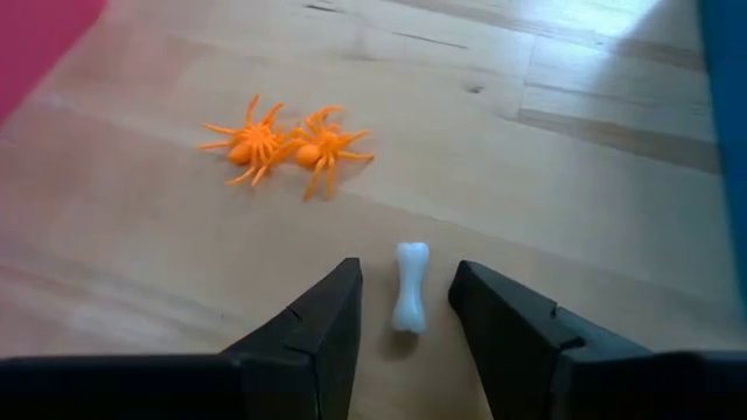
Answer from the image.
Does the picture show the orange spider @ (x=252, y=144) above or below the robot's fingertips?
above

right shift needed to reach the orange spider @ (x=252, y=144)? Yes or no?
no

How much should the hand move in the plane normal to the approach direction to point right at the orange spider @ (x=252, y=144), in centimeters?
left 5.0 cm, up 3.4 cm

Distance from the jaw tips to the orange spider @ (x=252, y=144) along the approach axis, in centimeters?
approximately 2.0 cm

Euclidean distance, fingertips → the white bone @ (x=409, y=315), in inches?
approximately 0.6 in

